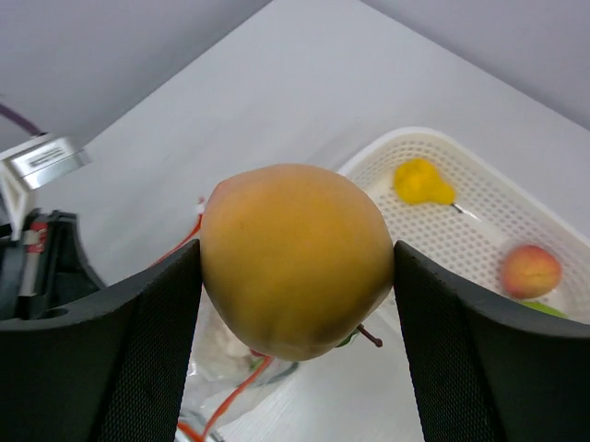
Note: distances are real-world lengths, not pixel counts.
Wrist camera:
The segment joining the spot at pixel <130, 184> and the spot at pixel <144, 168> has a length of 3.5 cm.
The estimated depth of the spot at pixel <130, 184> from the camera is 58.0 cm.
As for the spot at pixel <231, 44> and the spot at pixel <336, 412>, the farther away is the spot at pixel <231, 44>.
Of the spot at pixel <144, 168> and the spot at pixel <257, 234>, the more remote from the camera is the spot at pixel <144, 168>.
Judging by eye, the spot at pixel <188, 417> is 43.8 cm from the camera.
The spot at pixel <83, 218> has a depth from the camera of 55.8 cm.
